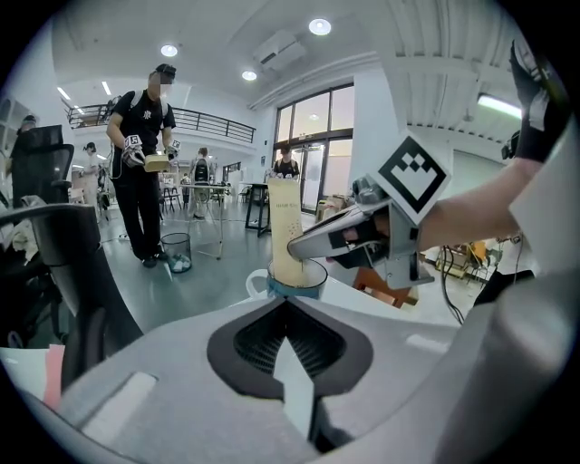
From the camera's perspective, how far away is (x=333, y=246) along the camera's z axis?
142 millimetres

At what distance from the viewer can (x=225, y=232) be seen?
6.142 ft

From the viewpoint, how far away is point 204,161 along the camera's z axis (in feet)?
6.937

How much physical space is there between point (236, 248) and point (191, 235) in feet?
2.478

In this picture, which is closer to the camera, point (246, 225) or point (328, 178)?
point (246, 225)

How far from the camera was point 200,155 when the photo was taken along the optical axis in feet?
6.976

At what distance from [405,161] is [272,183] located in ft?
0.526

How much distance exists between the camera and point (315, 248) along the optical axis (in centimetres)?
15.5

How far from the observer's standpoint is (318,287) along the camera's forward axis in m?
0.148

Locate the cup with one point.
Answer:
[294, 282]

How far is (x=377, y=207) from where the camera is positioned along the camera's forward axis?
11.3 cm

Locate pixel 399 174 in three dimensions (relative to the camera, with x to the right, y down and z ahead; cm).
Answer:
(9.0, -4.6, 8.9)

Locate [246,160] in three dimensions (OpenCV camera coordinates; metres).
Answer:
(-2.057, -3.368, 6.062)

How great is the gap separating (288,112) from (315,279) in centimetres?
647.8

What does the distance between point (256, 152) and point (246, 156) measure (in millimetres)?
654

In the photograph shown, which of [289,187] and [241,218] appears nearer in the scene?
[289,187]

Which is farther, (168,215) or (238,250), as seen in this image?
(168,215)

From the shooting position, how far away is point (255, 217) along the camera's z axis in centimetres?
294.2
